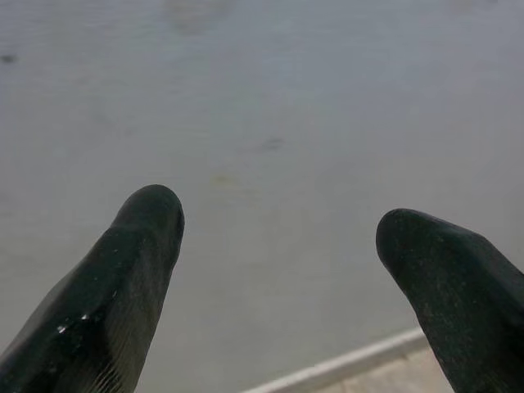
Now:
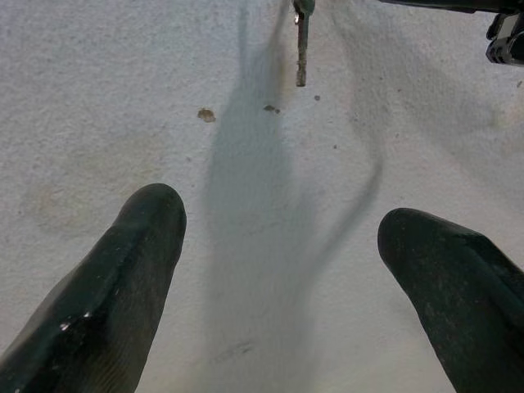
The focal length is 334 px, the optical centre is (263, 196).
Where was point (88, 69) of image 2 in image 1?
out of view
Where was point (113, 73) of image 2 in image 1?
out of view
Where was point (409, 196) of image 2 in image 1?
[397, 44]
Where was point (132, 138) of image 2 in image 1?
out of view
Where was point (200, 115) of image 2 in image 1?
out of view
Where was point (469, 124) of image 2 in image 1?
out of view
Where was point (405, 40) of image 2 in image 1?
out of view
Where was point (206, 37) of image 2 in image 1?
out of view
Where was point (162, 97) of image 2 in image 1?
out of view
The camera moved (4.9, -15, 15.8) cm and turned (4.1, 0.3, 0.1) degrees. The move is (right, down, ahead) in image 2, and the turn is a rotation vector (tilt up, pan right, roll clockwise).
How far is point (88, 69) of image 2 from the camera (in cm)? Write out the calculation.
Match in image 1: out of view, so can't triangulate
Depth: about 14.5 cm
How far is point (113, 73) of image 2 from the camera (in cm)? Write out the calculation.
Match in image 1: out of view, so can't triangulate
Depth: about 14.8 cm
